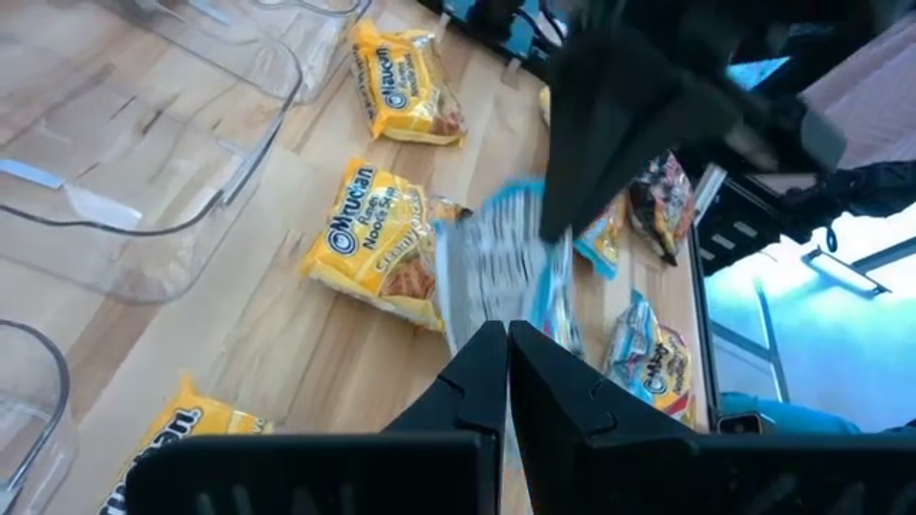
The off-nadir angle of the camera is 41°.
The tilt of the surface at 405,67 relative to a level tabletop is 16°.
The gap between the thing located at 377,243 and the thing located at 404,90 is 6.0 cm.
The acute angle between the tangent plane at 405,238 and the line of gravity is 82°.
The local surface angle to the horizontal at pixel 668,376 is 12°.
